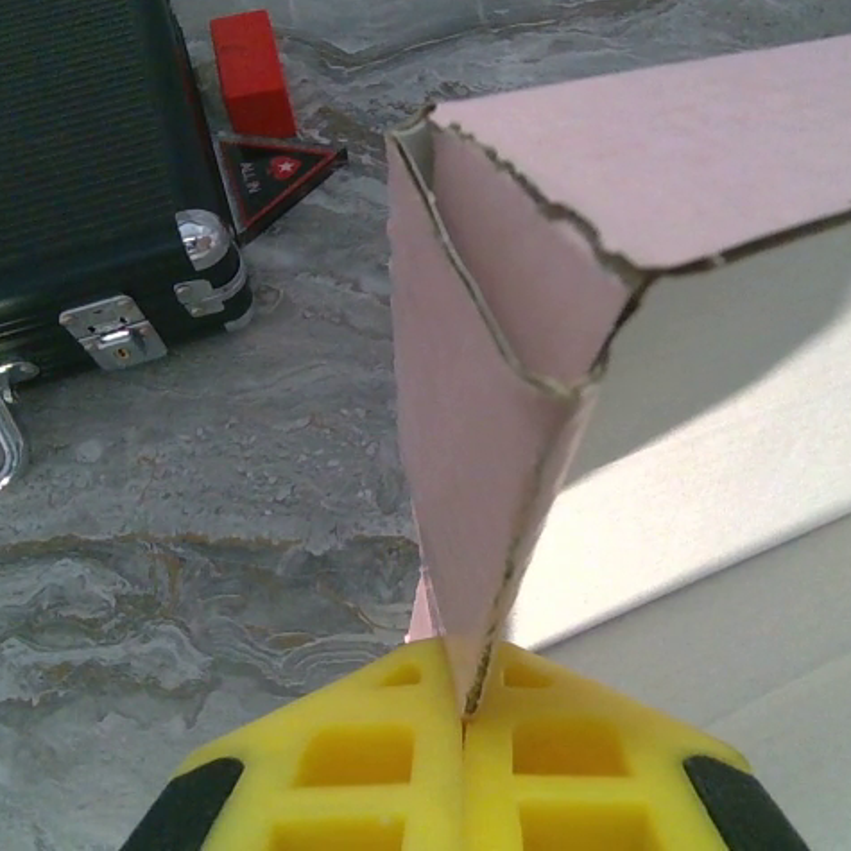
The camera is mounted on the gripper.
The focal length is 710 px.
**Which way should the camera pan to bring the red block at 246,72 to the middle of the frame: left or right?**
left

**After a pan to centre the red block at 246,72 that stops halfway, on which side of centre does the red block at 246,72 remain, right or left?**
left

